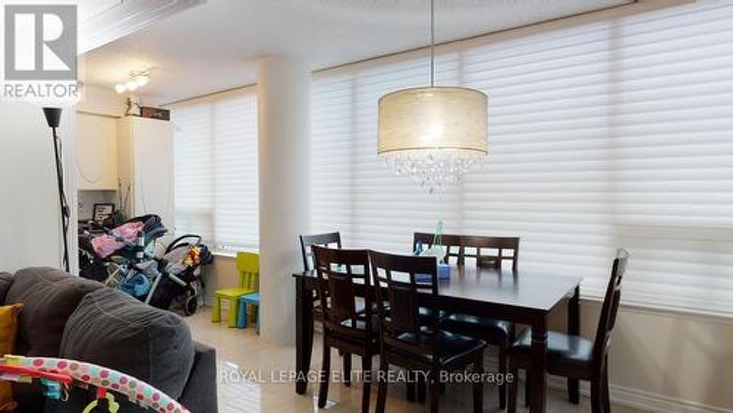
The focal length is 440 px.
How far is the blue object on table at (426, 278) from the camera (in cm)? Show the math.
Endpoints: (415, 276), (451, 269)
Physical span ≈ 22.4 cm
Span in pixels = √((451 - 415)² + (276 - 269)²) = 37 px
Depth = focal length · physical span / span in pixels = 440 · 22.4 / 37 = 266.4 cm
